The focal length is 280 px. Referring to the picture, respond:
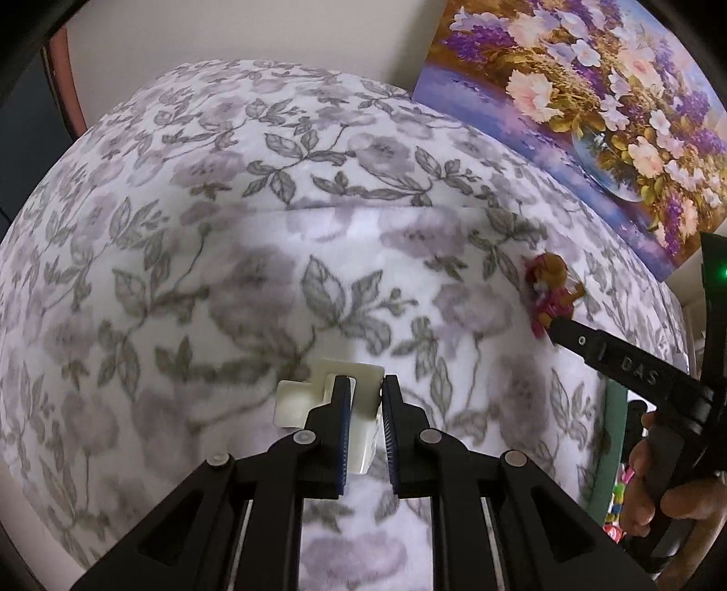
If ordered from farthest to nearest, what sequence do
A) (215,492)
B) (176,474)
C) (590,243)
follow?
(590,243)
(176,474)
(215,492)

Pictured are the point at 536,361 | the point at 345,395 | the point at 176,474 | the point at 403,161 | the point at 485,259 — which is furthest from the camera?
the point at 403,161

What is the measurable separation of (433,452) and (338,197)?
0.204m

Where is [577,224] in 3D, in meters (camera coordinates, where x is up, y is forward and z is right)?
(0.119, 0.282, 0.292)

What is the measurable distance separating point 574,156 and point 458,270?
309mm

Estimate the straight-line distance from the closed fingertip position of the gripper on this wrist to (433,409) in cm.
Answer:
6.7

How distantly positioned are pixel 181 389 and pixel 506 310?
24.6cm

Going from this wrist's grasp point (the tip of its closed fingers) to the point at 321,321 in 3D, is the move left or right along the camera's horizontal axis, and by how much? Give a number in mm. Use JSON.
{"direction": "left", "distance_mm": 26}

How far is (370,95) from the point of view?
297 millimetres

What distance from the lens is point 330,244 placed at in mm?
198

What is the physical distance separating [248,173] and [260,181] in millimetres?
17

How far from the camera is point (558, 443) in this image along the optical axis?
6.87 inches

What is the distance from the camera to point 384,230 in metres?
0.207

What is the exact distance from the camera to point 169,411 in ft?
0.451

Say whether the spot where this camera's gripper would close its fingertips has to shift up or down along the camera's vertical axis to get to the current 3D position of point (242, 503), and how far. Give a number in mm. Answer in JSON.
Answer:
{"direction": "down", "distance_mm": 17}

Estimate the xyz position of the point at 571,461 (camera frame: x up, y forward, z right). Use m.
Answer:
(-0.133, 0.170, 0.186)

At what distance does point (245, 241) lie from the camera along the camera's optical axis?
0.610 ft

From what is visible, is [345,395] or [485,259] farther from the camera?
[485,259]

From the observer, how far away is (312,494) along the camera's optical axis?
64mm

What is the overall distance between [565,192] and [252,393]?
460 mm

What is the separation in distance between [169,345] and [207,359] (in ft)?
0.101

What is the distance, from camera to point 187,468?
0.418 feet

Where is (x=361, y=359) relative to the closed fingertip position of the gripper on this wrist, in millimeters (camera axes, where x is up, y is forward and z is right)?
(5, 43, -1)

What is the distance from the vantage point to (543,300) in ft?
0.651

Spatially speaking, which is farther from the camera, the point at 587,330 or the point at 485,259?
the point at 485,259

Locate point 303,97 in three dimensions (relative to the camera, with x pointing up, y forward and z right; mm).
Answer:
(273, 273, -75)

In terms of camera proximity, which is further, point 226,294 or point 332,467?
point 226,294
